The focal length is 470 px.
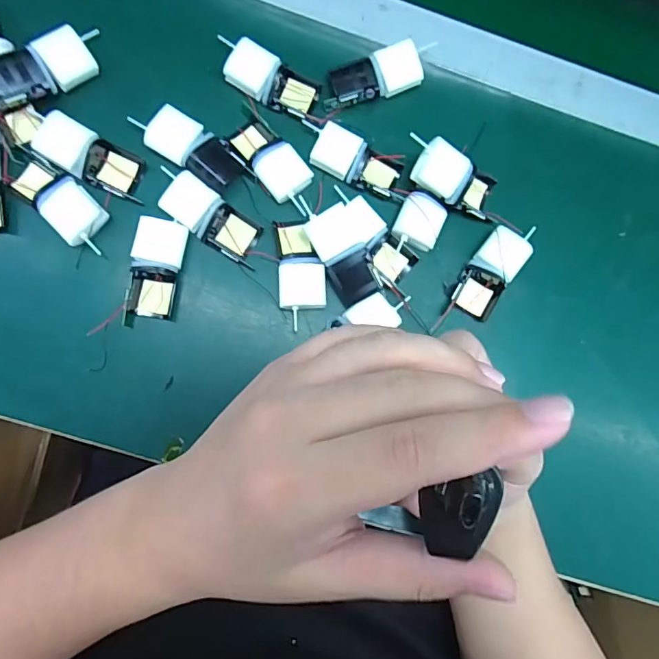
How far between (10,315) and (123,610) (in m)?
0.28

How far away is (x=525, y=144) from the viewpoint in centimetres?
42.0

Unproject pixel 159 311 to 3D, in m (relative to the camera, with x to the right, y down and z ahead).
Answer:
(-0.134, -0.014, 0.374)

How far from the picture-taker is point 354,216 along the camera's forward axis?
0.38m

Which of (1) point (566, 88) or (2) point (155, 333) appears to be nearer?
(2) point (155, 333)

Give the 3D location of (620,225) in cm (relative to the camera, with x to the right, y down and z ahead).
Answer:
(26.6, -9.5, 43.0)

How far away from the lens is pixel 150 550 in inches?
7.39

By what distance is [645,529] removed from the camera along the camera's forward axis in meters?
0.41

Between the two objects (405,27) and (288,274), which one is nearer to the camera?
(288,274)

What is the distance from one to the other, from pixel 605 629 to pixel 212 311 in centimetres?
93.3

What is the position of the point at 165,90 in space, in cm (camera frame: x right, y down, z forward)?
(-13.6, -19.9, 39.3)

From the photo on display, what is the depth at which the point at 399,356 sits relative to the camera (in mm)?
176

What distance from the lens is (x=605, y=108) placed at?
430 millimetres

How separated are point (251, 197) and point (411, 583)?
31.5cm

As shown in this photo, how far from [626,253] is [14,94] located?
52.5 centimetres

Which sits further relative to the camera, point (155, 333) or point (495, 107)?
point (495, 107)

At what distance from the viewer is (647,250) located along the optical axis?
0.43 metres

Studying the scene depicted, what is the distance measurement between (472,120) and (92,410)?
0.41 meters

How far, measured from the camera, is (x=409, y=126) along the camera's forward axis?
41.5 cm

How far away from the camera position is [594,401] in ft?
1.33

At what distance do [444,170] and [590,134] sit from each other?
0.513 ft
